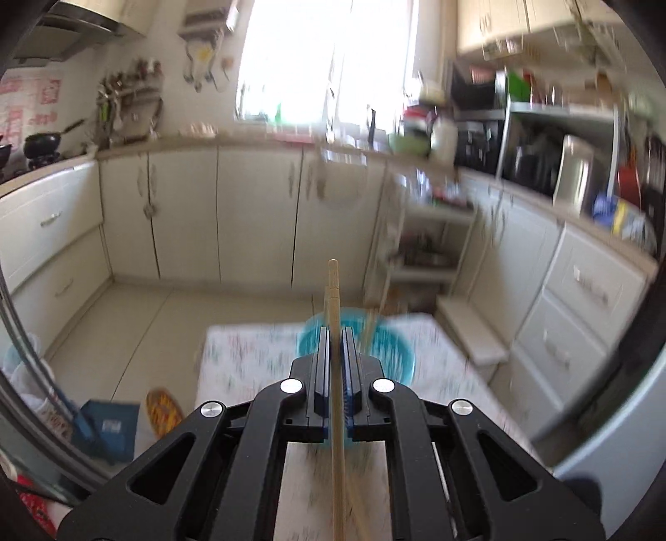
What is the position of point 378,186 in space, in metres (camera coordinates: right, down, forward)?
(0.211, -0.373, 1.087)

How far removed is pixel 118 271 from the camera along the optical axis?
110.5cm

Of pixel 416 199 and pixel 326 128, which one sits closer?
pixel 416 199

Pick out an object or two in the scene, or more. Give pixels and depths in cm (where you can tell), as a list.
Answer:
- chopstick (333,291)
- bin (391,354): 27.6 cm

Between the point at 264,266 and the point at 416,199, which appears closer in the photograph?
the point at 416,199

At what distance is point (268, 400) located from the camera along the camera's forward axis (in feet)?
0.218

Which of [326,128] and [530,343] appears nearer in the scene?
[530,343]

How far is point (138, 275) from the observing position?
3.738 feet

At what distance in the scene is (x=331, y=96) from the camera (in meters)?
1.341

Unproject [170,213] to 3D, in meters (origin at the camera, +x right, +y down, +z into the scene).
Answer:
(-0.759, -0.267, 1.019)

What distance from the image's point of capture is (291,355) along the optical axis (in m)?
0.440

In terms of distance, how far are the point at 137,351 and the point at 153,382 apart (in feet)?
0.635

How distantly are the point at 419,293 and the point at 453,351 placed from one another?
0.678 metres

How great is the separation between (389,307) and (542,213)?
0.766m

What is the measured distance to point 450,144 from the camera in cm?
106.7

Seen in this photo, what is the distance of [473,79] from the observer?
110.1 centimetres

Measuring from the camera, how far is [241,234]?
1123 millimetres

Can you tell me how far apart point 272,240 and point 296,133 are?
772 mm
